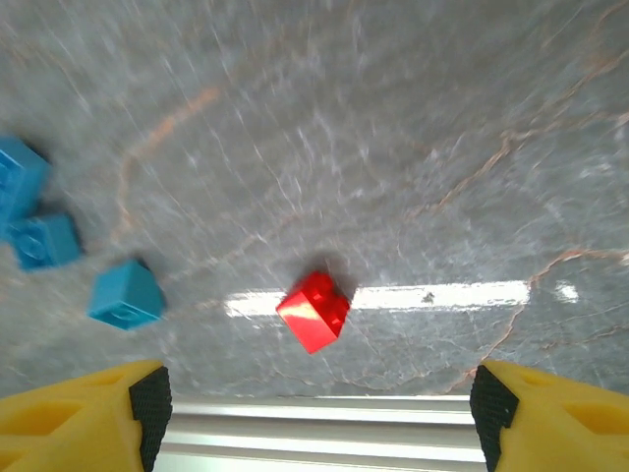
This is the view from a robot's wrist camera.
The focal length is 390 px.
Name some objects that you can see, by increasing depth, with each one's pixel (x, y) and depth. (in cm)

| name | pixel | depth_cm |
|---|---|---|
| red toy brick | [314, 311] | 19.4 |
| blue toy brick | [127, 296] | 22.7 |
| blue toy brick | [24, 174] | 23.1 |
| blue toy brick | [42, 242] | 24.0 |

